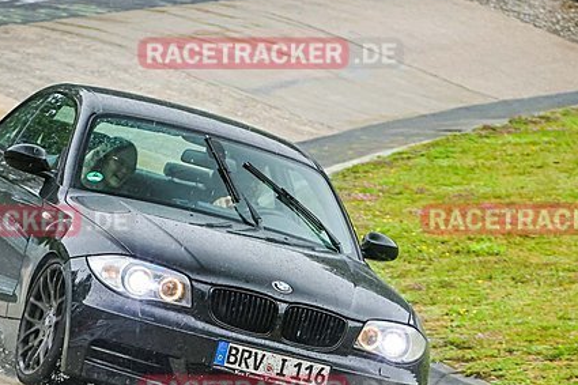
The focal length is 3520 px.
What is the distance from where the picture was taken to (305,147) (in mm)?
38734

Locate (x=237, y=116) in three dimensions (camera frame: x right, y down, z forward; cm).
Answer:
(-58, -85, 3933)

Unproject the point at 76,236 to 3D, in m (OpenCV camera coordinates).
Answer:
(-1.09, 0.22, 18.04)

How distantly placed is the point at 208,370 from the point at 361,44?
29.9 metres

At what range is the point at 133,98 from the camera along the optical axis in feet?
69.8

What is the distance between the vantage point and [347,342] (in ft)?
58.1

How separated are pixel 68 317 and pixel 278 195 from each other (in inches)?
126

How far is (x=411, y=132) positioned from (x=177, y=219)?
889 inches

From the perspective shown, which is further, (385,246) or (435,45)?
(435,45)

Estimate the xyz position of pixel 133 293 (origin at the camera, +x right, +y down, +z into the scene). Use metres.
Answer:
(-0.76, 0.49, 17.23)

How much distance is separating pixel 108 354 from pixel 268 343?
79 centimetres

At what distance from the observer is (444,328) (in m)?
26.5

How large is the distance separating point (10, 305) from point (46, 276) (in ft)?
3.19

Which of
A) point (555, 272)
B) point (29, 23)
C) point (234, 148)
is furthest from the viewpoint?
point (29, 23)

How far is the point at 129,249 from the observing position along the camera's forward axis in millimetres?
17557

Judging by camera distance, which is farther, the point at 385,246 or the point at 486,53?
the point at 486,53

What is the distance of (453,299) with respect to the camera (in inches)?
1108

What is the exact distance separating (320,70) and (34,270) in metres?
26.4

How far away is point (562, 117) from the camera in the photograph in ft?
143

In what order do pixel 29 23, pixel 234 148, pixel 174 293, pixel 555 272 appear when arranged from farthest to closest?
pixel 29 23 > pixel 555 272 > pixel 234 148 > pixel 174 293

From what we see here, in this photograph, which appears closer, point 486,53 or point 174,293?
point 174,293

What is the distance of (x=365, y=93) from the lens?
43783 millimetres

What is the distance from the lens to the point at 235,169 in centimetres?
2024
